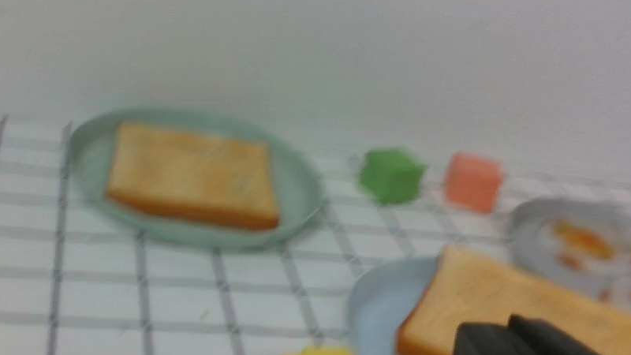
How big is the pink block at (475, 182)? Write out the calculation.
True span: about 4.1 cm
Edge pixels: (447, 173), (498, 190)
Apparent span = sqrt((498 - 447)^2 + (190 - 173)^2) = 54 px
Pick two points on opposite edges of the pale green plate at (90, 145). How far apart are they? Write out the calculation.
True span: about 18.8 cm
Edge pixels: (68, 155), (322, 203)
Apparent span = sqrt((322 - 68)^2 + (203 - 155)^2) = 258 px
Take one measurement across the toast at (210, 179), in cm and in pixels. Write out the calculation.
True span: about 11.4 cm
Edge pixels: (113, 163), (274, 190)
Apparent span = sqrt((274 - 113)^2 + (190 - 163)^2) = 163 px
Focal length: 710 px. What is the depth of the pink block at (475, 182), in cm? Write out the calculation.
Distance from the camera = focal length * true span / apparent span = 710 * 4.1 / 54 = 53.9 cm
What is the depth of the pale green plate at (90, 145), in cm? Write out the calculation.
Distance from the camera = focal length * true span / apparent span = 710 * 18.8 / 258 = 51.7 cm
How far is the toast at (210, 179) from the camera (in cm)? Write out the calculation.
Distance from the camera = focal length * true span / apparent span = 710 * 11.4 / 163 = 49.7 cm
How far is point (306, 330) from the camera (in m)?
0.414
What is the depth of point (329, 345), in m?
0.406
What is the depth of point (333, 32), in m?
0.578
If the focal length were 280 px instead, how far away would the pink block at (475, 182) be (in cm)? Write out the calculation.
Distance from the camera = focal length * true span / apparent span = 280 * 4.1 / 54 = 21.3 cm
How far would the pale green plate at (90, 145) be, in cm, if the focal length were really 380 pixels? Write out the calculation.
Distance from the camera = focal length * true span / apparent span = 380 * 18.8 / 258 = 27.7 cm
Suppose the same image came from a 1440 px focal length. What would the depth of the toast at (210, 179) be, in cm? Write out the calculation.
Distance from the camera = focal length * true span / apparent span = 1440 * 11.4 / 163 = 100.7 cm
